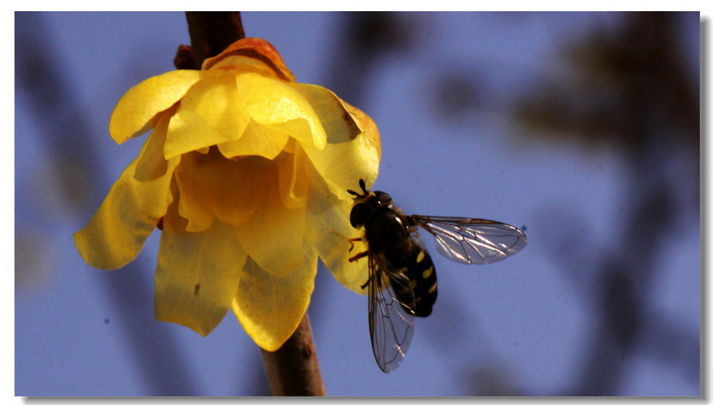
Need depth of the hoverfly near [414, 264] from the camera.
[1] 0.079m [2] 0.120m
1

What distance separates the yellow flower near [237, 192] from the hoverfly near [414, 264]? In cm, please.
1.8cm

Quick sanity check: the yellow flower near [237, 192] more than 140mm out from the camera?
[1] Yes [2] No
2

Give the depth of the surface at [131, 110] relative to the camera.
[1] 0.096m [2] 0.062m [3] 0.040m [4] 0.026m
2

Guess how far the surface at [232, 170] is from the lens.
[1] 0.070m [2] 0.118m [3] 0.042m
1

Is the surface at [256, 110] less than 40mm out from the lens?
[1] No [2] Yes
1

